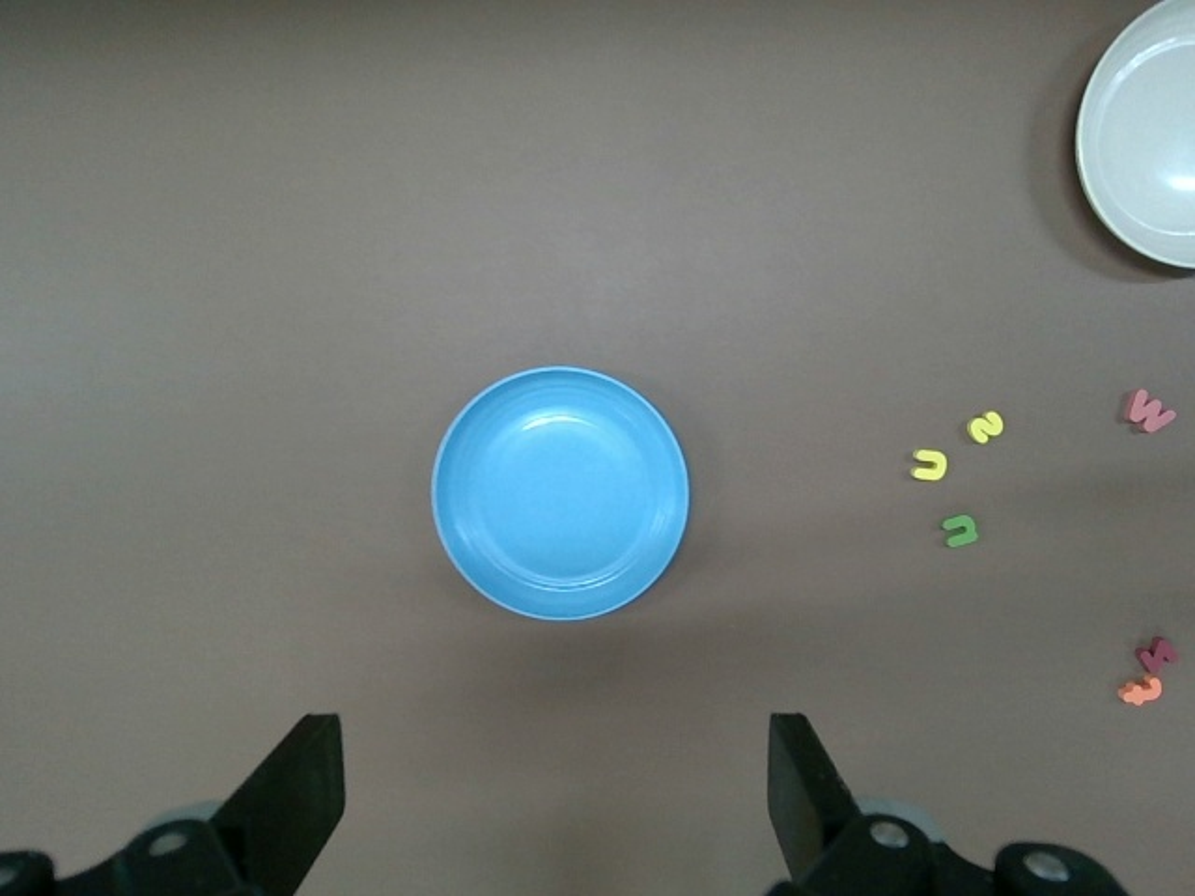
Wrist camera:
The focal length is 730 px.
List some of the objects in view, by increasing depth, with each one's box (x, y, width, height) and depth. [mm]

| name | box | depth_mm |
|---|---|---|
| white plate | [1076, 0, 119, 269] | 532 |
| blue plate | [431, 368, 258, 252] | 573 |

